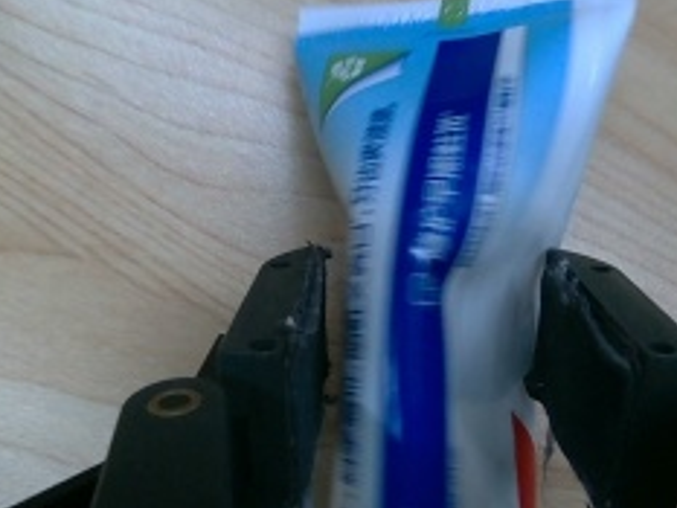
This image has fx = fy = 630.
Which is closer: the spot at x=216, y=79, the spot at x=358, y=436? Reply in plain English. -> The spot at x=358, y=436 is the nearer one.
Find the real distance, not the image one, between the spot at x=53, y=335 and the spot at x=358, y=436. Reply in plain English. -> Approximately 5.6cm.
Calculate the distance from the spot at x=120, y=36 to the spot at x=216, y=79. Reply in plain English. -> It's about 1.9cm.
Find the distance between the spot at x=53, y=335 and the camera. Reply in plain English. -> 11.2cm from the camera.
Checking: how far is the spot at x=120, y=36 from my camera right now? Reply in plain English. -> The camera is 12.2cm from the spot at x=120, y=36.
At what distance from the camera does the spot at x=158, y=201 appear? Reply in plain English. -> The camera is 11.8cm from the spot at x=158, y=201.
